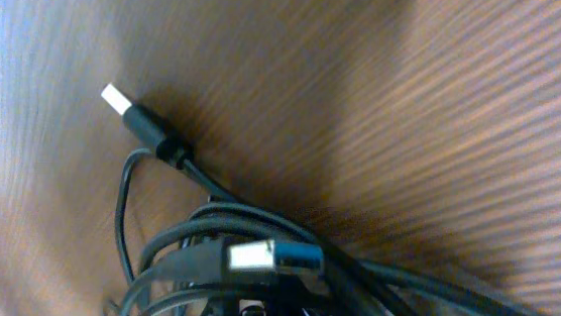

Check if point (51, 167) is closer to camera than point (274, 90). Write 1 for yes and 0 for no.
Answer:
0
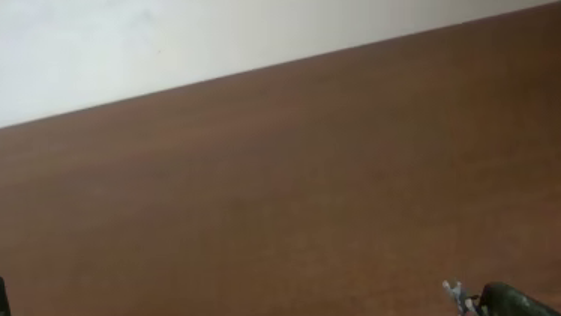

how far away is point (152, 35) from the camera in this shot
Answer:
about 22.7 inches
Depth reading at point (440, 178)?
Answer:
about 15.0 inches
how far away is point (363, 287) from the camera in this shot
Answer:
about 12.2 inches
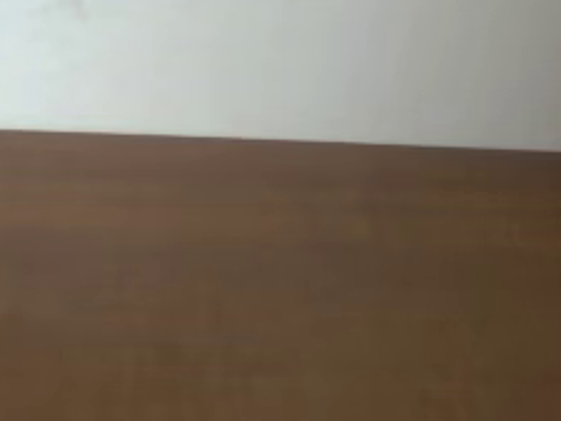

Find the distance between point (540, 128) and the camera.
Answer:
about 25.5 inches
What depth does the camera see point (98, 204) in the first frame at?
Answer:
about 6.1 inches
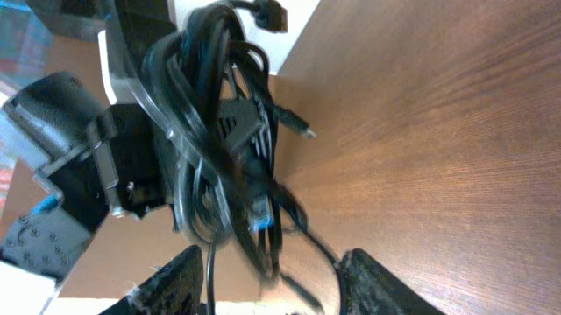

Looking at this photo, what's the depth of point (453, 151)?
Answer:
about 10.6 inches
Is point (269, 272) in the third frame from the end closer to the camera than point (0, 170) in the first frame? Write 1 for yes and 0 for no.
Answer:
0
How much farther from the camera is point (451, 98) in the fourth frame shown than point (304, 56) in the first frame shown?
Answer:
8.4 inches
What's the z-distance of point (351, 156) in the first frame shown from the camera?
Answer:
about 2.7 inches
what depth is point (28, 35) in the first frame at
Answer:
about 5.3 inches
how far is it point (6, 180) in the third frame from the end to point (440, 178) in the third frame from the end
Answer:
about 16.9 inches
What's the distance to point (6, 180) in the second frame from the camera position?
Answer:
about 19.7 inches
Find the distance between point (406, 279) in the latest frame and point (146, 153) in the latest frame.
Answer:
about 11.5 inches
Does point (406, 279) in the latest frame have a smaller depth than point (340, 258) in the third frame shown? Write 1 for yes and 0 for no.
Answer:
1
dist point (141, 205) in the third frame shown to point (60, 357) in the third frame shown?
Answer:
about 6.3 inches
